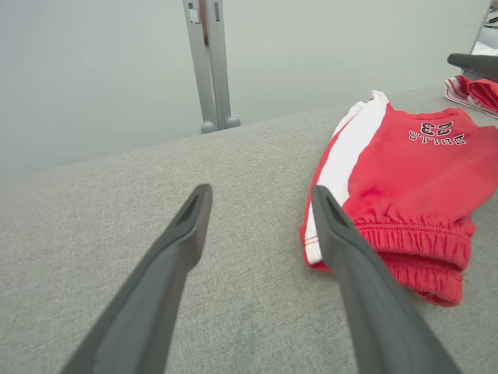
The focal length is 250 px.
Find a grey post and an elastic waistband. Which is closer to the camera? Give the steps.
Grey post: pixel (209, 63), depth: about 58.9 cm
Elastic waistband: pixel (415, 250), depth: about 14.1 cm
Comparison: 14.1 < 58.9
Answer: elastic waistband
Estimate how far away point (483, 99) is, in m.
0.40
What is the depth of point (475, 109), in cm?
40.6
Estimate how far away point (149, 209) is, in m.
0.24
